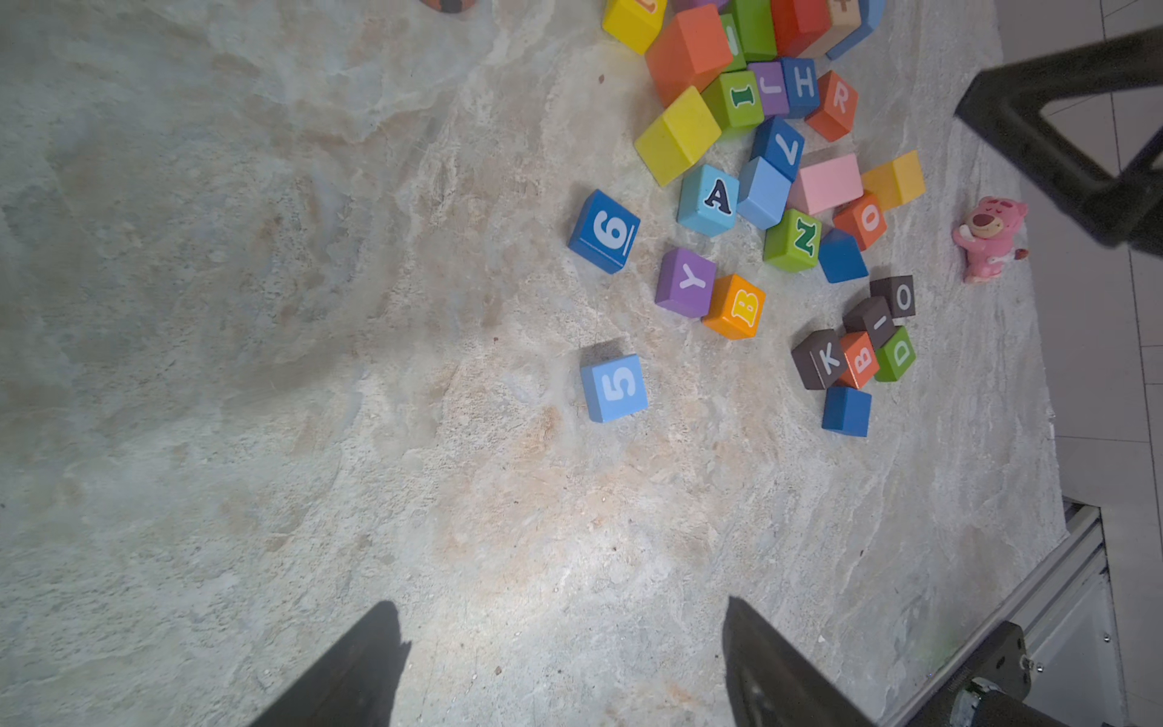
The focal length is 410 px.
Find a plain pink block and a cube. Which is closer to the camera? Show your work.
Plain pink block: pixel (830, 185), depth ≈ 27.8 cm
Cube: pixel (603, 235), depth ≈ 21.3 cm
Comparison: 21.3 < 27.8
Closer to the camera: cube
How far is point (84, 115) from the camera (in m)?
0.147
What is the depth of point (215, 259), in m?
0.162
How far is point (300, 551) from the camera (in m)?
0.174
